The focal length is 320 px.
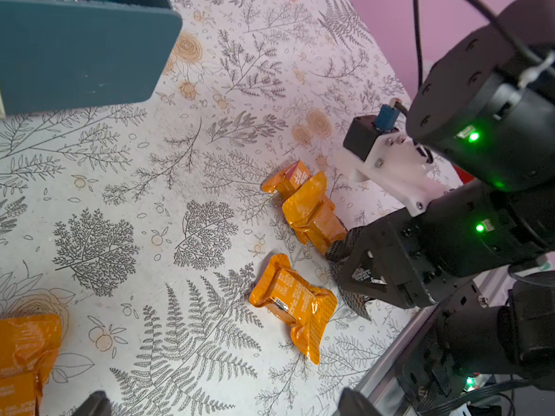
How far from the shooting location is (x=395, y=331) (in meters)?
0.350

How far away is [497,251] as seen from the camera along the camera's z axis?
0.217 m

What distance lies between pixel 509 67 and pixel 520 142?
3.3 cm

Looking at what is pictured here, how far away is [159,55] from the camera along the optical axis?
0.173m

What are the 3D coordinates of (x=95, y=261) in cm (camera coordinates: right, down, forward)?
(-13.2, 3.6, 21.2)

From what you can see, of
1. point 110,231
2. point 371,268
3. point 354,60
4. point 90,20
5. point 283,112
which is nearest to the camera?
point 90,20

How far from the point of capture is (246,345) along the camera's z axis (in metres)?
0.253

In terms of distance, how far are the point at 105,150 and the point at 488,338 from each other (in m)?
0.377

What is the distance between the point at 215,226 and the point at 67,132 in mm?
138

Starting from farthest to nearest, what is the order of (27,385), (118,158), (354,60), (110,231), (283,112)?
1. (354,60)
2. (283,112)
3. (118,158)
4. (110,231)
5. (27,385)

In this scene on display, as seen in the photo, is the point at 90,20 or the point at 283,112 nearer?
the point at 90,20

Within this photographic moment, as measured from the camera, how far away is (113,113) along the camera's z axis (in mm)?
259

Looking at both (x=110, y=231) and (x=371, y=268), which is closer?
(x=110, y=231)

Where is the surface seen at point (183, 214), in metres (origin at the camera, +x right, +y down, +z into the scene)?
(-0.081, 0.005, 0.263)

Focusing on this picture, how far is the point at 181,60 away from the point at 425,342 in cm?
37.2

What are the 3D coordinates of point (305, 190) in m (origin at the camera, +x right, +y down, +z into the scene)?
(0.024, -0.015, 0.316)

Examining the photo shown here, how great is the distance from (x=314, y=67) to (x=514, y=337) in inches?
13.85

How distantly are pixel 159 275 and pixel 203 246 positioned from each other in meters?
0.044

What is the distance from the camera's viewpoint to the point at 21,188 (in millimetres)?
201

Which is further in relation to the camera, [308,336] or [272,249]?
[272,249]

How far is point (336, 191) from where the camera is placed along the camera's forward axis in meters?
0.379

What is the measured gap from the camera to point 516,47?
0.151 m

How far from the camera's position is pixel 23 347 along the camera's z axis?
159 millimetres
